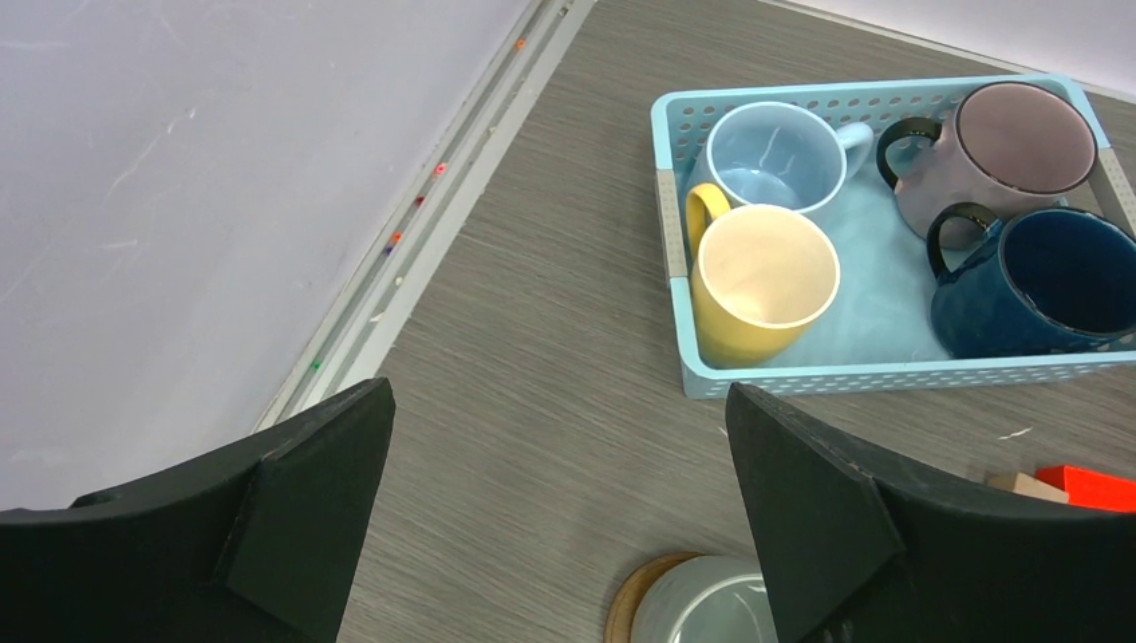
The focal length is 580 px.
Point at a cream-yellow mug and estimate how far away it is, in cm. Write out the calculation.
Position in the image: (766, 264)
Opposite edges: (761, 205), (769, 357)
Apparent span = √((769 - 761)² + (357 - 205)²) = 152 px
Real span ≈ 9.1 cm
Depth = focal length · real span / apparent span = 580 · 9.1 / 152 = 34.7 cm
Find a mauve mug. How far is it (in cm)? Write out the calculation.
Position in the image: (1008, 157)
Opposite edges: (964, 99), (1013, 215)
Apparent span = √((1013 - 964)² + (215 - 99)²) = 126 px
Real span ≈ 8.4 cm
Depth = focal length · real span / apparent span = 580 · 8.4 / 126 = 38.7 cm
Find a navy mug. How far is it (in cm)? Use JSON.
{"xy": [991, 307], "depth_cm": 35.2}
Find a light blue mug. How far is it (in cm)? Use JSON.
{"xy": [778, 160], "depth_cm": 41.9}
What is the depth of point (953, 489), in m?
0.078
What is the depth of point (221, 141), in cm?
33.0
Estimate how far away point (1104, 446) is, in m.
0.385
